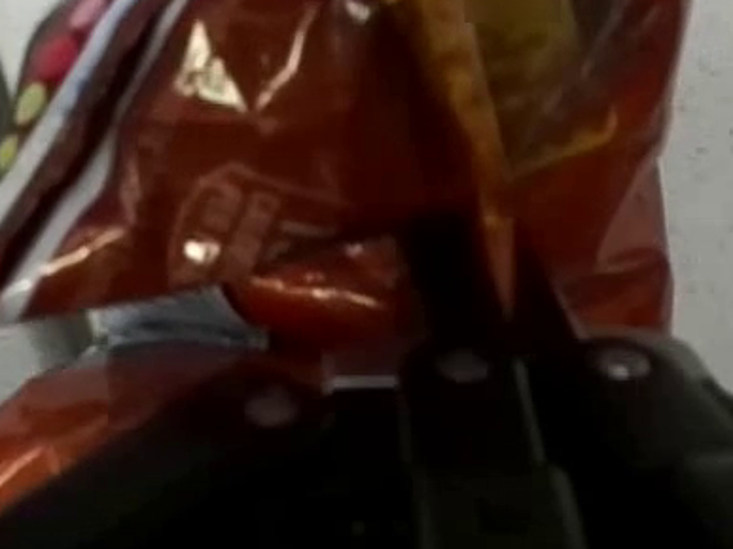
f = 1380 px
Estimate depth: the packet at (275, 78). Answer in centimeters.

14.0 centimeters

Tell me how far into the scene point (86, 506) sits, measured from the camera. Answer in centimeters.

10.6 centimeters

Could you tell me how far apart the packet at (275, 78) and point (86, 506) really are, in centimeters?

5.2 centimeters

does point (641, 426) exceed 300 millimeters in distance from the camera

no

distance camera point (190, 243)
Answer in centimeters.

14.4 centimeters

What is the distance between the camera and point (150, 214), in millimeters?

142 millimeters

